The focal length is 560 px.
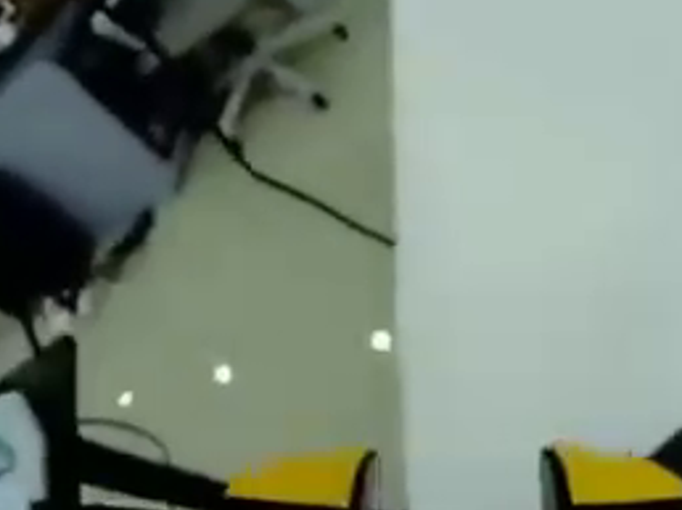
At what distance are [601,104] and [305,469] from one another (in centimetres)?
18.7

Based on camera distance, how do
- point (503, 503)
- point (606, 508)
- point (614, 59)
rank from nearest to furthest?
point (606, 508) → point (503, 503) → point (614, 59)

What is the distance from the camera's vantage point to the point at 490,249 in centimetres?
20.7

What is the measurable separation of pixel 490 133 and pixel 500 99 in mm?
19

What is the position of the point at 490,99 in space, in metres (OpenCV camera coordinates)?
(0.066, -0.070, 0.238)

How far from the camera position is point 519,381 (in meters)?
0.181

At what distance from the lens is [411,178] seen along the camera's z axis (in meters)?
0.240

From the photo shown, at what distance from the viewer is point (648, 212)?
7.11 inches

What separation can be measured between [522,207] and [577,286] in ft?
0.133

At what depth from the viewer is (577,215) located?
0.195m

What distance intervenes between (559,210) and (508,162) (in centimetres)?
3.2

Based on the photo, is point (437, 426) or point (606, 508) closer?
point (606, 508)

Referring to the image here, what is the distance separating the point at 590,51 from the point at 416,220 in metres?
0.111

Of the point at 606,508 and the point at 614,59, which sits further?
the point at 614,59

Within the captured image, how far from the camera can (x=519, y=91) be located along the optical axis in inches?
9.12

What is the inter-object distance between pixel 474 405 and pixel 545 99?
132 mm

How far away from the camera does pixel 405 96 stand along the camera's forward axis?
0.865 feet

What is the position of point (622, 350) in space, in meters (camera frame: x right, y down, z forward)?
(0.091, 0.033, 0.167)

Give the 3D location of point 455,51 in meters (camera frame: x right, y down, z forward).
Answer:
(0.055, -0.101, 0.261)

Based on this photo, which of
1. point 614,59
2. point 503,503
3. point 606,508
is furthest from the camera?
point 614,59

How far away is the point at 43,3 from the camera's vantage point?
1.460 m

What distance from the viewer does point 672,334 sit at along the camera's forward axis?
0.160 m
